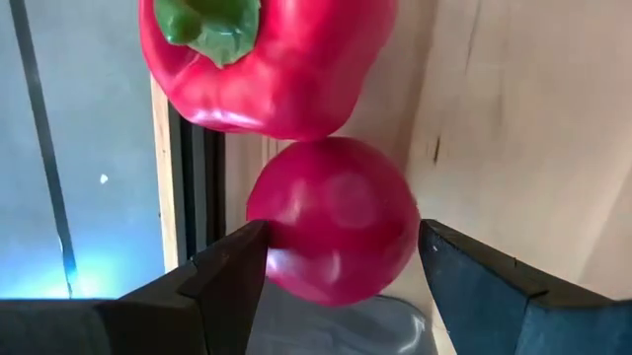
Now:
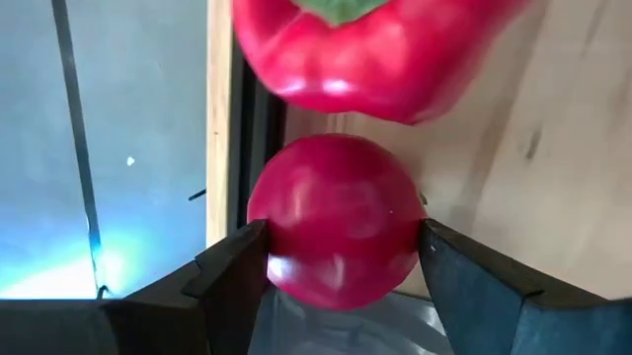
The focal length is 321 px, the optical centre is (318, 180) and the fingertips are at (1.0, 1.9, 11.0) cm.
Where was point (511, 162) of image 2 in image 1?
[420, 164]
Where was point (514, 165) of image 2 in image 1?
[424, 166]
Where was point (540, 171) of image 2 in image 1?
[444, 174]
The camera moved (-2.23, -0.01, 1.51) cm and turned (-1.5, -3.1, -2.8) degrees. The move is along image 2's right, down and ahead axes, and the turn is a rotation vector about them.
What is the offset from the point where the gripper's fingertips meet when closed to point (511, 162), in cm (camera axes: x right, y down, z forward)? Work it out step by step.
Same point in image 1: (420, 164)
Lens distortion: small
Corrected for the turn = (420, 164) rotated by (1.5, 3.1, 2.8) degrees = (441, 161)
Parallax in x = 441 - 511 = -70 px
Pixels from centre = 441 - 318 = 123 px
Depth = (focal length * move right - pixels from centre * move ahead) / parallax = (321 * (-2.23) - 123 * 1.51) / (-70) = (-715.83 - 185.73) / (-70) = -901.56 / (-70) = 12.9 cm
Right of the camera = (x - centre x) * depth / focal length = (511 - 318) * 12.9 / 321 = 7.8 cm
Down from the camera = (y - centre y) * depth / focal length = (162 - 180) * 12.9 / 321 = -0.7 cm
From the fingertips = (right, down, depth) - fingertips = (7.8, -0.7, 12.9) - (1.0, 1.9, 11.0) = (6.8, -2.6, 1.9) cm
Between the fingers? no
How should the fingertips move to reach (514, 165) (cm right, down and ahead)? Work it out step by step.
Same point in image 1: (424, 166)
Lens distortion: small
Corrected for the turn = (424, 166) rotated by (1.5, 3.1, 2.8) degrees = (445, 163)
Parallax in x = 445 - 514 = -69 px
Pixels from centre = 445 - 318 = 127 px
Depth = (focal length * move right - pixels from centre * move ahead) / parallax = (321 * (-2.23) - 127 * 1.51) / (-69) = (-715.83 - 191.77) / (-69) = -907.6 / (-69) = 13.2 cm
Right of the camera = (x - centre x) * depth / focal length = (514 - 318) * 13.2 / 321 = 8.1 cm
Down from the camera = (y - centre y) * depth / focal length = (165 - 180) * 13.2 / 321 = -0.6 cm
From the fingertips = (right, down, depth) - fingertips = (8.1, -0.6, 13.2) - (1.0, 1.9, 11.0) = (7.1, -2.5, 2.2) cm
Between the fingers? no
